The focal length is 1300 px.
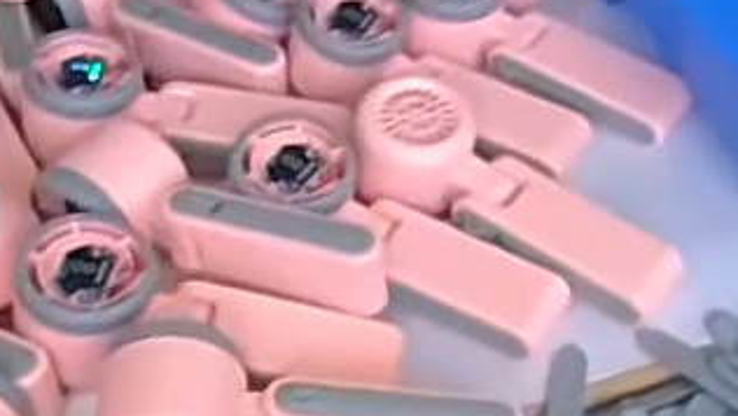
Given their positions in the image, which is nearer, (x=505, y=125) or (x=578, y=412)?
(x=578, y=412)

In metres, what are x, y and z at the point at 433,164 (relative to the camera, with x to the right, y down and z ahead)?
(0.030, -0.021, 0.614)

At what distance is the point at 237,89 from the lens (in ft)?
2.233

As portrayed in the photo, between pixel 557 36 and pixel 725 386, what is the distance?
21.6 centimetres

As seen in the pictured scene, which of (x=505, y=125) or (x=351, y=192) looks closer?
(x=351, y=192)

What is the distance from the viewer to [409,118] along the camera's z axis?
0.616 metres

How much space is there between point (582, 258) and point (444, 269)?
64 millimetres

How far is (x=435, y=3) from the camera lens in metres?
0.674

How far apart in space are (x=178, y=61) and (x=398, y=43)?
0.385ft

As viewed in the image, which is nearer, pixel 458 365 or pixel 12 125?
pixel 458 365

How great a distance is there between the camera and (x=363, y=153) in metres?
0.612

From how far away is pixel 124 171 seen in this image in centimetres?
60.2

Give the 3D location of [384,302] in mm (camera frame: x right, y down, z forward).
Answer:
(7, 42, 580)

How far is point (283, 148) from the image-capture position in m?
0.606

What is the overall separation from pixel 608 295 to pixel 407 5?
0.197 meters

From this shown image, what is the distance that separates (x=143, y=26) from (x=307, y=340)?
216mm

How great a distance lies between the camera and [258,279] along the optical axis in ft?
1.903

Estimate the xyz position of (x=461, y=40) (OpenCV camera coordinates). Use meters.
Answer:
(0.050, -0.090, 0.694)

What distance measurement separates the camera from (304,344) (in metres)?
0.569

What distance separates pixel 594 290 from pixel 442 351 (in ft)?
0.241

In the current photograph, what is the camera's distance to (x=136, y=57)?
698mm
